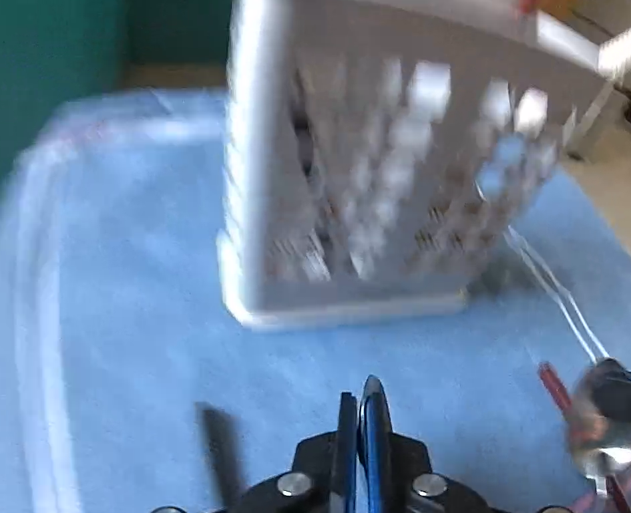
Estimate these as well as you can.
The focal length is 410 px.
### closer one? the blue cloth located at (92, 277) / the red-handled spoon located at (606, 444)
red-handled spoon

### From the viewpoint of this shot, is the white holder located at (359, 177) under 32 cm away?
yes

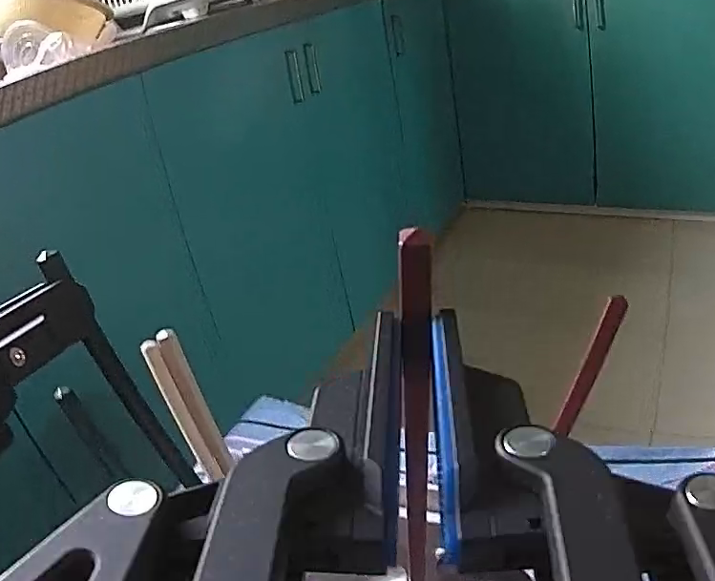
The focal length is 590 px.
### closer one? the point at (370, 271) / the point at (465, 404)
point at (465, 404)

### From the viewpoint of this shot, is the point at (573, 178) under 70 cm away?
no

